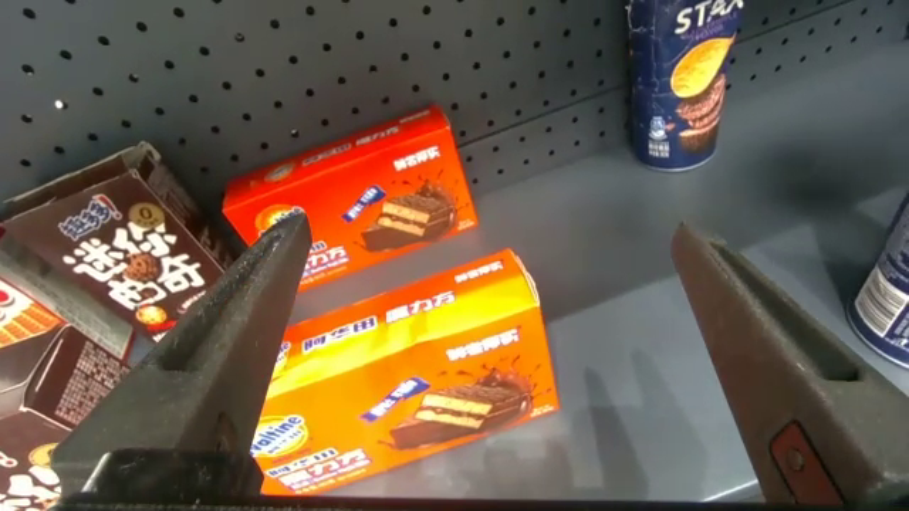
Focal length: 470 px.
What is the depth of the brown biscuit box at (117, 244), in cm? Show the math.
Actual size: about 13.2 cm
Edges: (40, 300), (186, 195)
Apparent size = sqrt((186 - 40)^2 + (300 - 195)^2) = 180 px
Distance from the camera = focal length * actual size / apparent size = 470 * 13.2 / 180 = 34.5 cm
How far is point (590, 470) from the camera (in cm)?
24.9
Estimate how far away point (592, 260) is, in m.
0.350
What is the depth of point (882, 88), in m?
0.426
